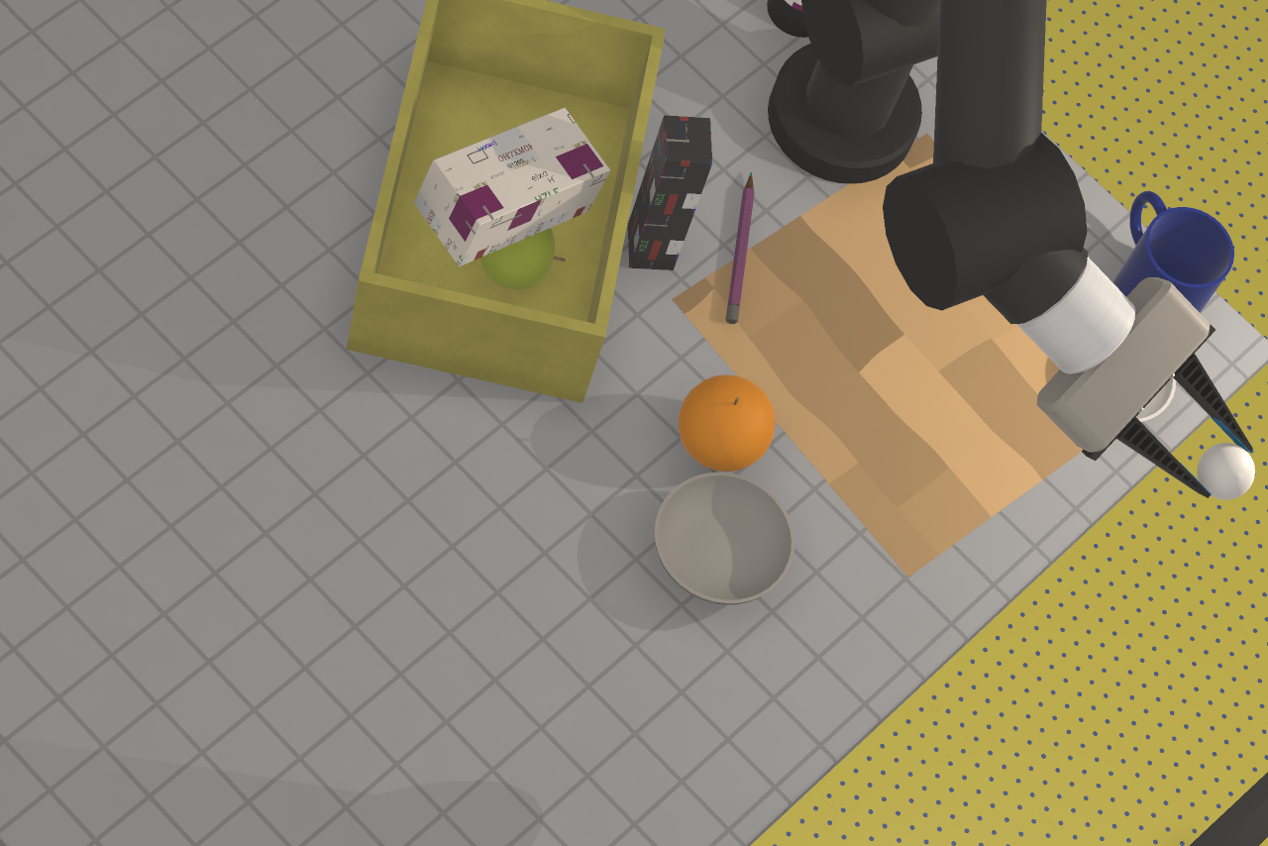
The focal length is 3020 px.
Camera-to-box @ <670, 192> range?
~245cm.
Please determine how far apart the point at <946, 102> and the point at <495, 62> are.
~56cm.
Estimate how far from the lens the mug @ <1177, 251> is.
~263cm.
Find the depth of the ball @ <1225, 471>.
~224cm.
